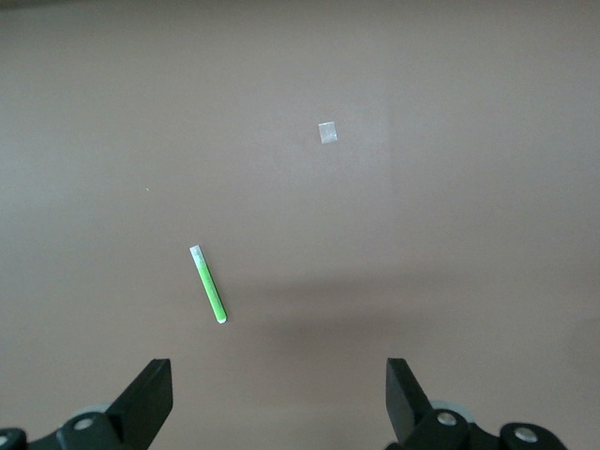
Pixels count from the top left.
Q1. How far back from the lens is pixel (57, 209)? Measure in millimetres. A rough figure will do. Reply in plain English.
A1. It's about 596 mm away.

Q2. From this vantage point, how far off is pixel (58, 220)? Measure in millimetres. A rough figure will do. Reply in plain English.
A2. Somewhere near 598 mm.

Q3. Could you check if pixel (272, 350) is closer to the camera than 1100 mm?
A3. Yes

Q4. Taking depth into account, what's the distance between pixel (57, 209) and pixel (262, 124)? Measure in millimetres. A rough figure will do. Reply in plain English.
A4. ~369 mm

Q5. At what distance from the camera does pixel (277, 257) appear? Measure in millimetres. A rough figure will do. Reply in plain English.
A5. I'd estimate 572 mm.

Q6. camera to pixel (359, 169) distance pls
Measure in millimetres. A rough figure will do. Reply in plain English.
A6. Around 548 mm.

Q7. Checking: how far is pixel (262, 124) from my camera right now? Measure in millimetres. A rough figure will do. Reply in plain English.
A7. I'd say 554 mm.

